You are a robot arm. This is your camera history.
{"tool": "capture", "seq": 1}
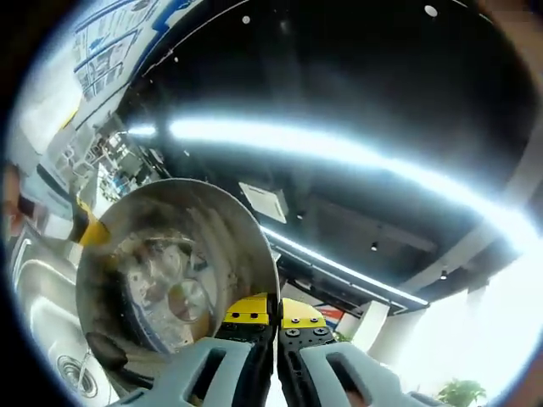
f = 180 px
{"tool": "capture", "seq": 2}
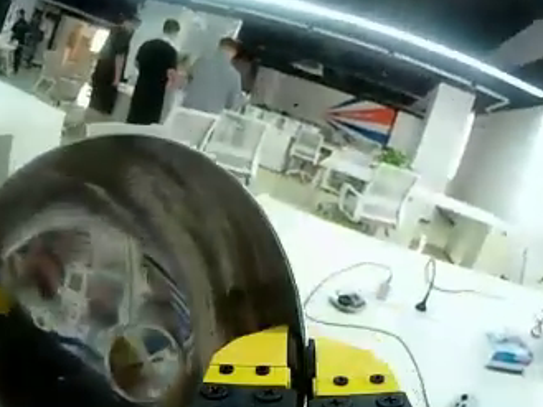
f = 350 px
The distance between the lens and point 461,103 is 5.2 m.
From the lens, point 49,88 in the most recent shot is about 3.7 m away.
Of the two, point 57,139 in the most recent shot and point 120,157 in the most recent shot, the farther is point 57,139 in the most recent shot.
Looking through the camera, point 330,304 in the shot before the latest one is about 5.4 m away.
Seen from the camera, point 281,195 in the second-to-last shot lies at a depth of 3.4 m.
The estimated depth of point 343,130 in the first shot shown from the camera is 1.9 m.
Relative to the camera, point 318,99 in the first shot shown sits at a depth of 1.8 m.
